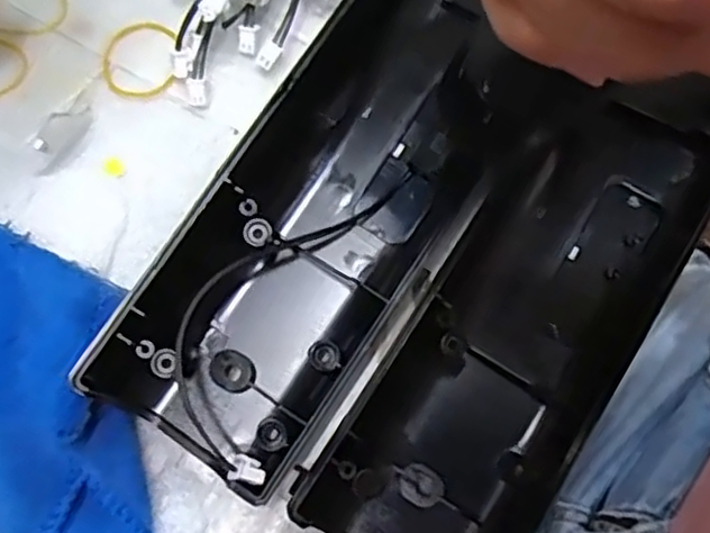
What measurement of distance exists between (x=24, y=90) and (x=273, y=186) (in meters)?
0.101

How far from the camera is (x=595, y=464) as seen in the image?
427 millimetres

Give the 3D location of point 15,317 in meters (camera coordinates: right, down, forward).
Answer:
(-0.112, 0.017, 0.241)

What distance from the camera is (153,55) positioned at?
0.893 feet

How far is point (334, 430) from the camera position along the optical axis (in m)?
0.231

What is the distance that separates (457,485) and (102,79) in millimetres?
188

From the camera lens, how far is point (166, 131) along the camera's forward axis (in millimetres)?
267

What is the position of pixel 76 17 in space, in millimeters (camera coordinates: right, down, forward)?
(-104, -93, 274)

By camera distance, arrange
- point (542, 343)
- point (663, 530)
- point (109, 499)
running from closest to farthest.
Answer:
point (109, 499)
point (542, 343)
point (663, 530)

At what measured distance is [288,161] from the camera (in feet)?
1.011

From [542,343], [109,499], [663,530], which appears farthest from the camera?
[663,530]

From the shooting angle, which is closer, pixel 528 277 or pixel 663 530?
pixel 528 277

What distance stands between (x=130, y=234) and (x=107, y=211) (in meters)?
0.012

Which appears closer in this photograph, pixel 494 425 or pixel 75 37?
pixel 494 425

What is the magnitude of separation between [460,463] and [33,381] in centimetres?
14.1

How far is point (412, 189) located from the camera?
25.9 cm

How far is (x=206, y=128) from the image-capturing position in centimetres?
26.8

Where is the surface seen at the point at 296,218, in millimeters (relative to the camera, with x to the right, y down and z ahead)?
(-20, -16, 253)

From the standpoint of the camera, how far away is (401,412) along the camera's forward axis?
0.243 m

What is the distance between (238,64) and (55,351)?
4.76 inches

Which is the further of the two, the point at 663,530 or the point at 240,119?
the point at 663,530

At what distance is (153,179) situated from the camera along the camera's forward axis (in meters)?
0.262
